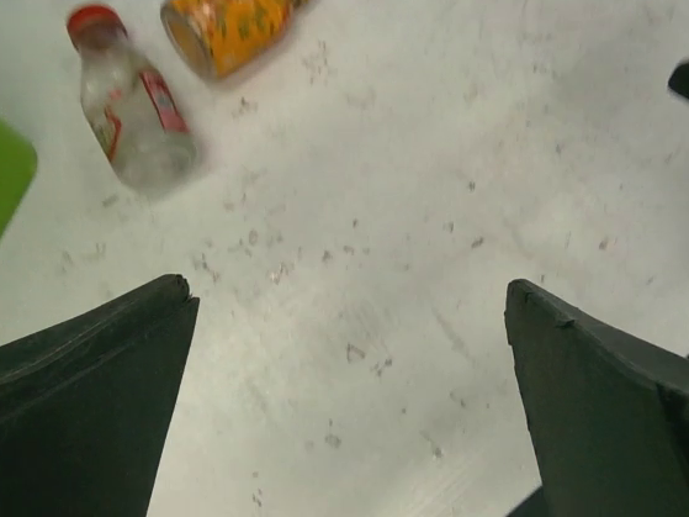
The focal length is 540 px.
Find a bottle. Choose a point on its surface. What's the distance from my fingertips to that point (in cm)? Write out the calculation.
Where the fingertips would meet: pixel (345, 288), depth ≈ 14.9 cm
Bottle: pixel (139, 128), depth ≈ 35.3 cm
Forward = object depth − fingertip depth = 35.3 − 14.9 = 20.4 cm
Right of the fingertips ≈ -14.4 cm
Down from the fingertips ≈ -8.2 cm
Total distance = √(forward² + right² + down²) = √(20.4² + (-14.4)² + (-8.2)²) = 26.3 cm
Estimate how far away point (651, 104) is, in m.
0.433
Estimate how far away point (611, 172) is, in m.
0.417
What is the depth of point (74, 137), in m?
0.409
